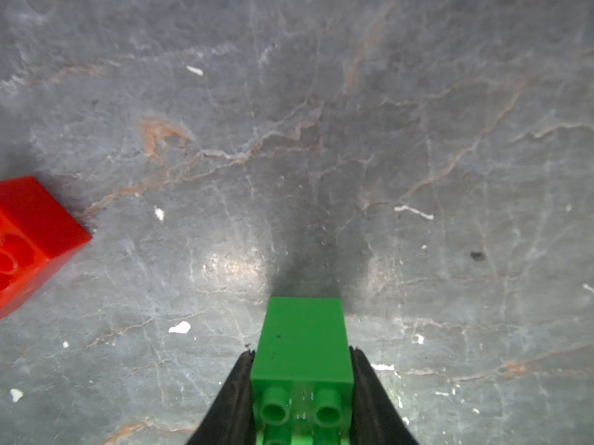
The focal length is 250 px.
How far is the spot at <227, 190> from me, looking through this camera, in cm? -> It's about 9.8 centimeters away.
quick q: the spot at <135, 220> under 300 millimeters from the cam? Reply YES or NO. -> YES.
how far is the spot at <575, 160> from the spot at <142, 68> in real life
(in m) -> Roughly 0.152 meters in a straight line.
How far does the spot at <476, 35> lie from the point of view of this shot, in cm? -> It's roughly 7.6 centimeters from the lens.
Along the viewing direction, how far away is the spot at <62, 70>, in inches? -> Roughly 3.5 inches.
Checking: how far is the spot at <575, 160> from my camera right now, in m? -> The camera is 0.085 meters from the spot at <575, 160>.
